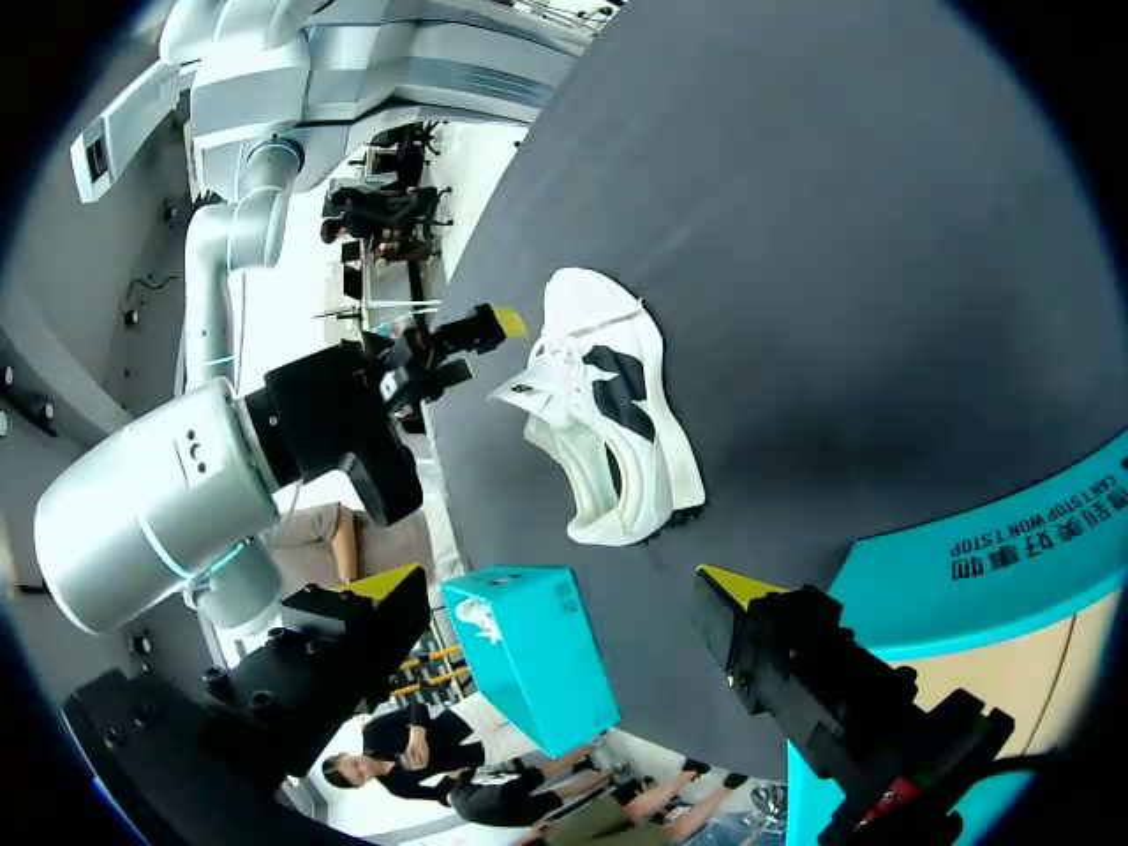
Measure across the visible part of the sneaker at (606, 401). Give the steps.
Real span ≈ 13.9 cm
Endpoints: (532, 443), (661, 371)
Apparent span = √((661 − 532)² + (443 − 371)²) = 148 px
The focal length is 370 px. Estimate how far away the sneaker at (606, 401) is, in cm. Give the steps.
Depth = focal length × real span ÷ apparent span = 370 × 13.9 ÷ 148 = 34.8 cm
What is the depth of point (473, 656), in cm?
72.9
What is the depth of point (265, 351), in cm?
264.1
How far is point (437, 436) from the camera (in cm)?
105.1
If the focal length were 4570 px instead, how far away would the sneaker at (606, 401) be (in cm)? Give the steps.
Depth = focal length × real span ÷ apparent span = 4570 × 13.9 ÷ 148 = 429.2 cm
